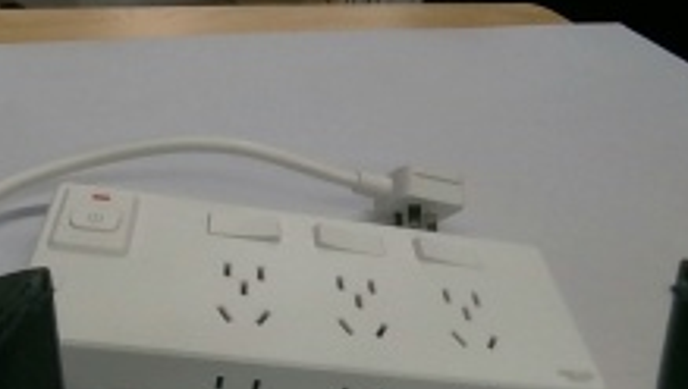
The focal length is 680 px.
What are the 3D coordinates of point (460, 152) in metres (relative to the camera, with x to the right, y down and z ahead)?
(0.071, -0.026, 0.434)

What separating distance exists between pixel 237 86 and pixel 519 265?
214 mm

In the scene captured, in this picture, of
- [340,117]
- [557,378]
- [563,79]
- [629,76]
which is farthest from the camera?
[629,76]

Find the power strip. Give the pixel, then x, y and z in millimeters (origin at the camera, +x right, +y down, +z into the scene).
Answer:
(315, 305), at (-11, 42, 251)

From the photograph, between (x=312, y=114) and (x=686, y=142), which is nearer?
(x=312, y=114)

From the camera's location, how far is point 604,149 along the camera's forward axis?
490mm

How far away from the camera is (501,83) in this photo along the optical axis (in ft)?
1.78

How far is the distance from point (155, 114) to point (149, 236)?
138 millimetres

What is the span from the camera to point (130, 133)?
357 mm

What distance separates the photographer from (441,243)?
0.989ft

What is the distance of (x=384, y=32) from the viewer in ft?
1.87

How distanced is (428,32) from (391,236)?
339mm

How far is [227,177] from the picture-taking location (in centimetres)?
34.8

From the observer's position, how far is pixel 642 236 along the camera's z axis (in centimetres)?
40.4

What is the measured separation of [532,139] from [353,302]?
0.853ft

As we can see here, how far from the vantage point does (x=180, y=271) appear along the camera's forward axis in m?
0.25

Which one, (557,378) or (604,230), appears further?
(604,230)

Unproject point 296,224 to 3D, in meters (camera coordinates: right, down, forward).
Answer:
(-0.020, 0.013, 0.288)
